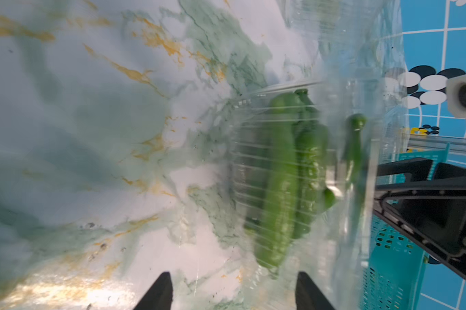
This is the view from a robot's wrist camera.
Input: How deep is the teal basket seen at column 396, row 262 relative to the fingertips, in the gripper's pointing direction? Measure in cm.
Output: 17.7
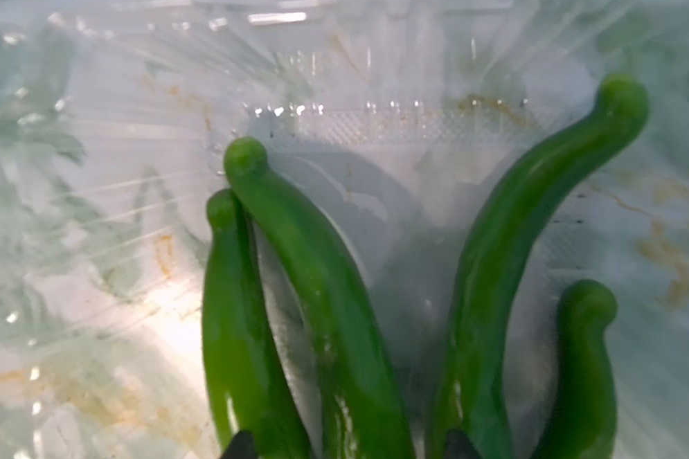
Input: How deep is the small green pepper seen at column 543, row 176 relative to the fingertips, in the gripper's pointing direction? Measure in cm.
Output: 3.6
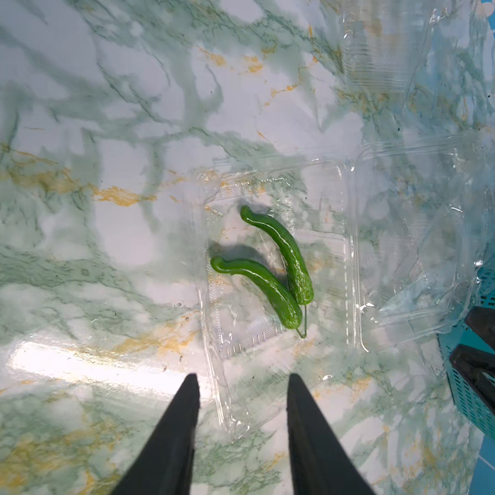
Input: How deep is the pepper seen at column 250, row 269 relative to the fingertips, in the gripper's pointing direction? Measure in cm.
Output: 13.0
